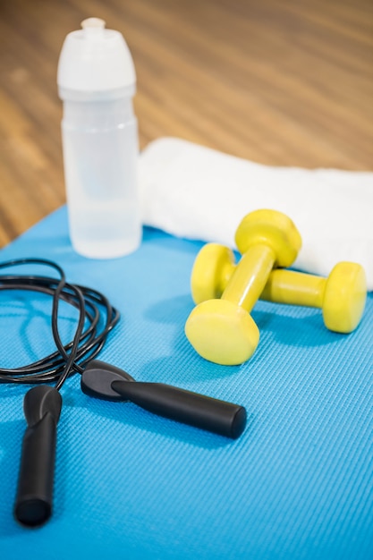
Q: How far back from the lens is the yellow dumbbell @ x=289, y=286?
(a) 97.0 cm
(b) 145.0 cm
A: (a)
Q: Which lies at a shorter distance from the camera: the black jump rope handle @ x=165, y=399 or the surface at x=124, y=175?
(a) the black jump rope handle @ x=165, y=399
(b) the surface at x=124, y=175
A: (a)
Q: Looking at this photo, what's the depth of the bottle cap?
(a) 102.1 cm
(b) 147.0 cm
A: (a)
